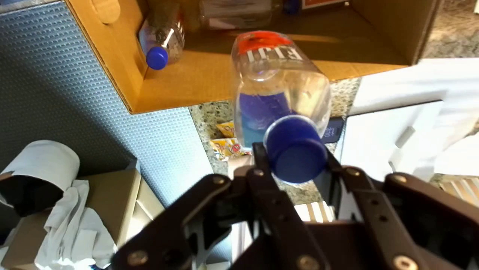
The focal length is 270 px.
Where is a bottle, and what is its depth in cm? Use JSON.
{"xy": [162, 32], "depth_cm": 41.8}
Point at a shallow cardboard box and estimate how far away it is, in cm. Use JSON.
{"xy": [361, 38], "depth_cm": 42.6}
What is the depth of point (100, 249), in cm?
158.3
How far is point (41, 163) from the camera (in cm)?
166.2
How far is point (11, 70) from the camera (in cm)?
145.0
